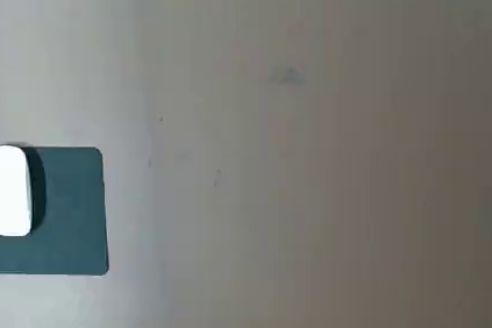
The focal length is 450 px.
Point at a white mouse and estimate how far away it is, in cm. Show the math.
Pixel: (5, 198)
Edge pixels: (2, 145), (7, 235)
Size in pixels = sqrt((7 - 2)^2 + (235 - 145)^2) = 90 px
Physical size: about 11.1 cm
Distance from the camera = focal length * physical size / size in pixels = 450 * 11.1 / 90 = 55.5 cm
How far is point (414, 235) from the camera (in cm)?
56.2
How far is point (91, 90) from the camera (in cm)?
54.6
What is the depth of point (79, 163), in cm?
55.9
